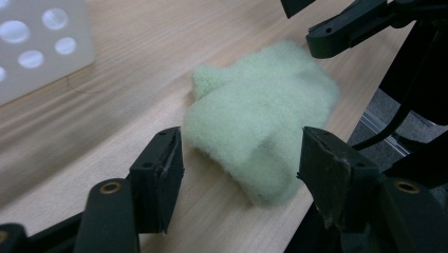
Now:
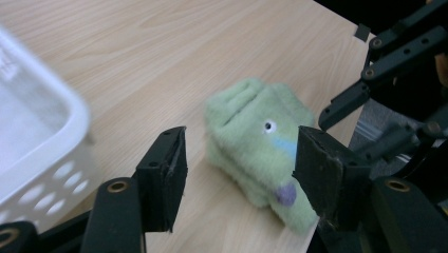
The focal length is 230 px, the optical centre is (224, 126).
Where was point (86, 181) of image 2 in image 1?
[74, 41]
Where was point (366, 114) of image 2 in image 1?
[372, 105]
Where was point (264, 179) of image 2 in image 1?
moved
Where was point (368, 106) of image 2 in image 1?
[375, 98]
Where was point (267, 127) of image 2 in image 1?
moved
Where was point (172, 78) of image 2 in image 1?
out of view
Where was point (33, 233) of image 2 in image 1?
on the gripper
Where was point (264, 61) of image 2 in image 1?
out of view
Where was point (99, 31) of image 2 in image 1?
out of view
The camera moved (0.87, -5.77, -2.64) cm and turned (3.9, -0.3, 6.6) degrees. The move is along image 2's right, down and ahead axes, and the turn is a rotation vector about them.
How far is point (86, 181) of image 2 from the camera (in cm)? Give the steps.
In image 1: (74, 41)
Lens distortion: small
Without the rotation = (74, 41) rotated by (-3.9, 0.3, -6.6) degrees = (71, 76)
Shift in y = 76 − 181 = -105 px
Pixels from centre = 76 − 126 = -50 px
Depth = (focal length × move down − pixels from centre × move ahead) / shift = (230 × (-5.77) − (-50) × (-2.64)) / (-105) = (-1327.1 − 132) / (-105) = -1459.1 / (-105) = 13.9 cm
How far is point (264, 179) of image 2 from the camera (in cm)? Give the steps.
In image 1: it moved, so can't triangulate
Depth ≈ 14.6 cm
